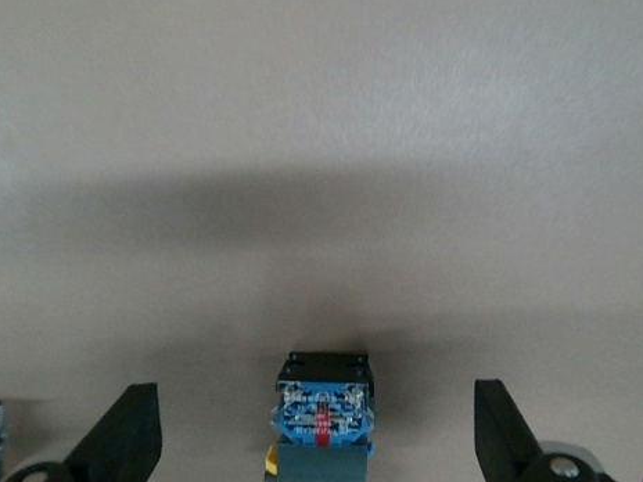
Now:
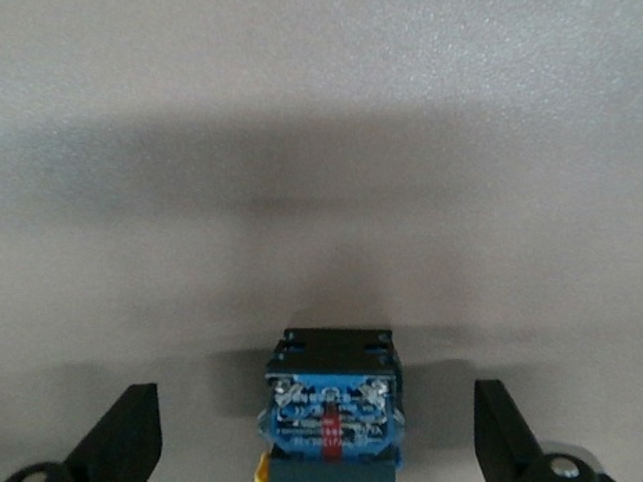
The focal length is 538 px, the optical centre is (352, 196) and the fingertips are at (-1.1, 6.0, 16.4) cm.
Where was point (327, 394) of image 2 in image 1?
[320, 396]
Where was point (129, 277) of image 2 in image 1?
[164, 301]
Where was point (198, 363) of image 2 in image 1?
[226, 366]
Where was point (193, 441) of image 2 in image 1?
[223, 427]
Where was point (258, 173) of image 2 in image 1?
[264, 219]
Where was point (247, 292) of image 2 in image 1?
[262, 312]
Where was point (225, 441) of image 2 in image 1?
[247, 427]
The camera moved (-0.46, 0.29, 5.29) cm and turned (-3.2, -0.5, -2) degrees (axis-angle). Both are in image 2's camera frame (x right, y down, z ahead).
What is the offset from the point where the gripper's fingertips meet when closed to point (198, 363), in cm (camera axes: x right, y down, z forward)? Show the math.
Match in image 1: (226, 366)
Lens distortion: small
Corrected for the turn = (226, 366) rotated by (3.2, 0.5, 2) degrees = (228, 329)
Disparity in y = 329 - 363 = -34 px
Pixels from centre = 329 - 196 = 133 px
Depth = (focal length · move down - pixels from centre · move ahead) / disparity = (538 · 0.29 - 133 · 5.29) / (-34) = (156.02 - 703.57) / (-34) = -547.55 / (-34) = 16.1 cm
Right of the camera = (x - centre x) · depth / focal length = (198 - 352) · 16.1 / 538 = -4.6 cm
Down from the camera = (y - centre y) · depth / focal length = (363 - 196) · 16.1 / 538 = 5.0 cm
From the fingertips = (right, down, depth) - fingertips = (-4.6, 5.0, 16.1) - (-1.1, 6.0, 16.4) = (-3.5, -1.0, -0.3) cm
Would closing now pinch that exact spot? maybe
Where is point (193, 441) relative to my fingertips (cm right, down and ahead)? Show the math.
Match in image 1: (223, 427)
Lens distortion: small
Corrected for the turn = (223, 427) rotated by (3.2, 0.5, 2) degrees = (223, 387)
Disparity in y = 387 - 441 = -54 px
Pixels from centre = 387 - 196 = 191 px
Depth = (focal length · move down - pixels from centre · move ahead) / disparity = (538 · 0.29 - 191 · 5.29) / (-54) = (156.02 - 1010.39) / (-54) = -854.37 / (-54) = 15.8 cm
Right of the camera = (x - centre x) · depth / focal length = (193 - 352) · 15.8 / 538 = -4.7 cm
Down from the camera = (y - centre y) · depth / focal length = (441 - 196) · 15.8 / 538 = 7.2 cm
From the fingertips = (right, down, depth) - fingertips = (-4.7, 7.2, 15.8) - (-1.1, 6.0, 16.4) = (-3.6, 1.2, -0.6) cm
Would closing now pinch that exact spot? maybe
